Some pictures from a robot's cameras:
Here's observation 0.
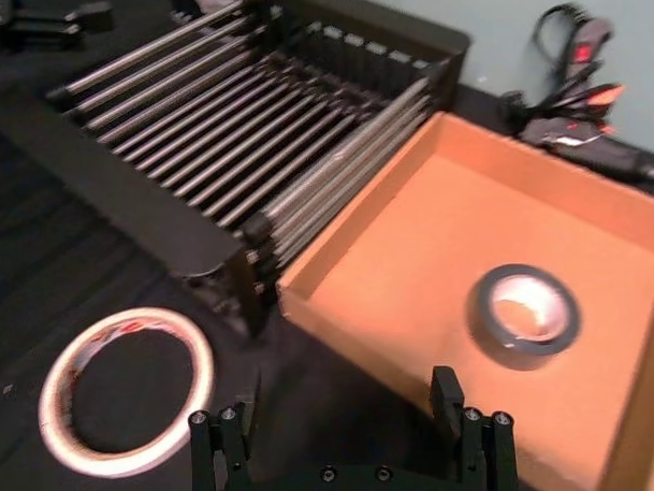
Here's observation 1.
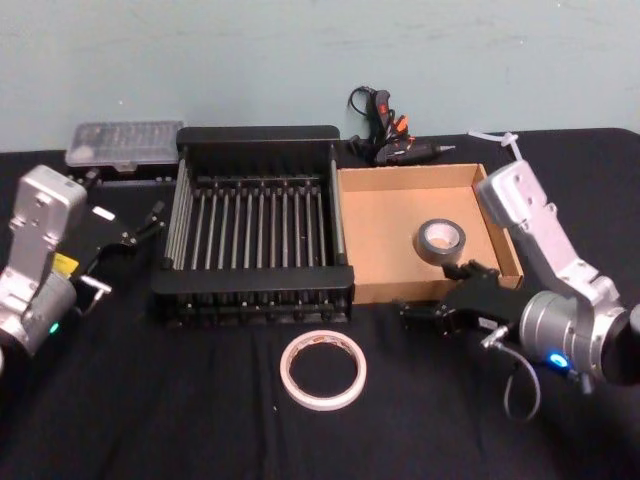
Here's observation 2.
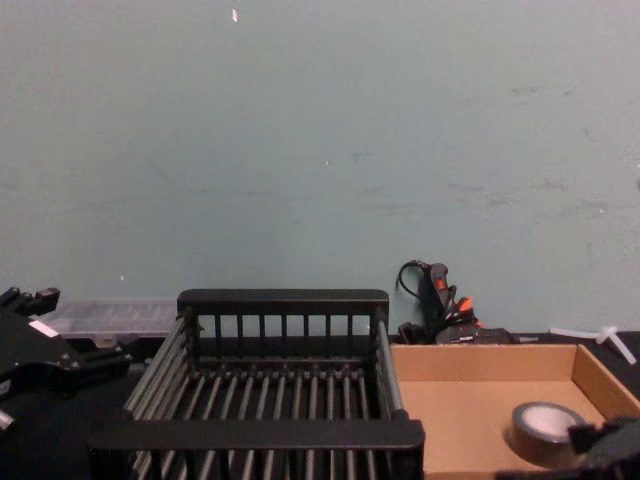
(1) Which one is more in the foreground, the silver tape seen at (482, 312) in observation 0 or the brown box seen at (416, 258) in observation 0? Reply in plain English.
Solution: The nearer one is the silver tape.
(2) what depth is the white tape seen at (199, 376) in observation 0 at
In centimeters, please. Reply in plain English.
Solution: Approximately 23.7 centimeters.
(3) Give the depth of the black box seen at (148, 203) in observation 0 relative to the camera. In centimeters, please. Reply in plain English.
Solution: Estimated at 21.5 centimeters.
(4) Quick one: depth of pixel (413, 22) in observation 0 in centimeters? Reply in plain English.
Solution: The camera is 33.2 centimeters from pixel (413, 22) in observation 0.
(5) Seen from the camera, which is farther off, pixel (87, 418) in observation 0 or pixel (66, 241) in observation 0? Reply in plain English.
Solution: I think pixel (66, 241) in observation 0.
